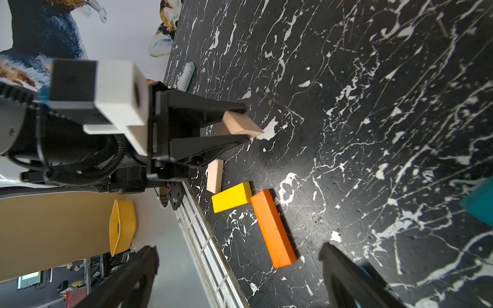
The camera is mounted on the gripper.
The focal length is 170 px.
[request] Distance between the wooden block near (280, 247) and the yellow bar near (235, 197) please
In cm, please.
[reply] It's about 9.7 cm.
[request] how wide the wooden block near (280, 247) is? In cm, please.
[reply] It measures about 3.1 cm.
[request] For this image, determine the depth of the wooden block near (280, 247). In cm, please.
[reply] That's 21.6 cm.
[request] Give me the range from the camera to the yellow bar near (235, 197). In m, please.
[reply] Looks like 0.280 m.
